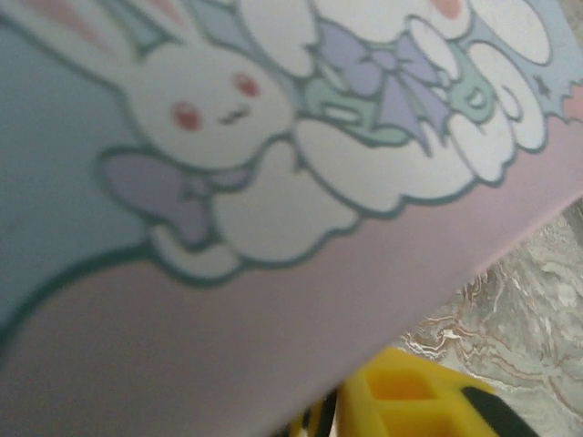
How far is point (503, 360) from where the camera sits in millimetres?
161

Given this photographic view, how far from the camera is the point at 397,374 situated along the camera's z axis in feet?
0.229

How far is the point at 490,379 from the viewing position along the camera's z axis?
0.499 ft

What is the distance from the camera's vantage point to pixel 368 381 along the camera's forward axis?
0.225 ft

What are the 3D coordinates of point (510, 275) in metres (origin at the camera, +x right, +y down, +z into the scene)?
(0.112, 0.029, 0.184)

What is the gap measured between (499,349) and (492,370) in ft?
0.040

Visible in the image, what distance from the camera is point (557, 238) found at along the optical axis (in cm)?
22.8

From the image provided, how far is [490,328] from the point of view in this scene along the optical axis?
0.162 m

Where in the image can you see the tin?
(273,182)

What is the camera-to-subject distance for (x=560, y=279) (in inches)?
8.40

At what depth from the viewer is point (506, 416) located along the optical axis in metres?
0.054

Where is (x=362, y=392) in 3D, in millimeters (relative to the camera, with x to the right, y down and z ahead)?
(12, 30, 62)
